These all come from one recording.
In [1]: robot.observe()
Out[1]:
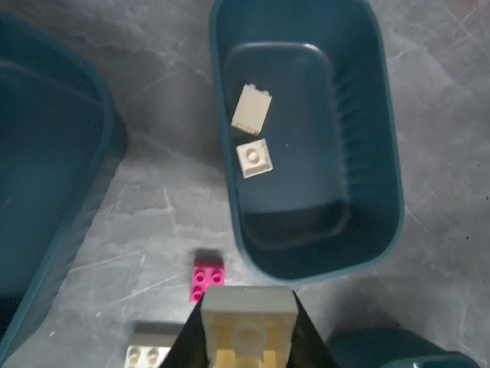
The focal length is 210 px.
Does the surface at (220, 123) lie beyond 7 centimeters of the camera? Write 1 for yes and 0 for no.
1

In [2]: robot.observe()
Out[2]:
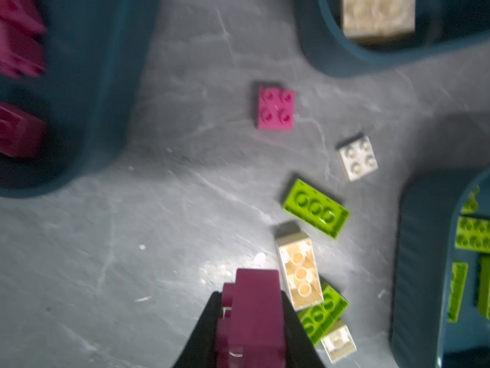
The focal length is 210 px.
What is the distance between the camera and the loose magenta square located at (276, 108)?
18.2 centimeters

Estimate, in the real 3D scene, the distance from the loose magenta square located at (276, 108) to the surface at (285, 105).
0.9 centimeters

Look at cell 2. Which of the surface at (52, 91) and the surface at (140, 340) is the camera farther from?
the surface at (140, 340)

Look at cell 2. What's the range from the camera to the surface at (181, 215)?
20.7 centimeters

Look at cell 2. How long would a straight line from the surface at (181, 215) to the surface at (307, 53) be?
18.8 centimeters

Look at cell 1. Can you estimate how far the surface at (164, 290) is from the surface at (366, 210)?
22.8 centimeters

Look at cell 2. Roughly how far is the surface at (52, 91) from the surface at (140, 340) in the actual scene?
24.0 centimeters

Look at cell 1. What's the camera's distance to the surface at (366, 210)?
21.9 centimeters

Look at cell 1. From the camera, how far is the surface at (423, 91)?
28.2 centimeters

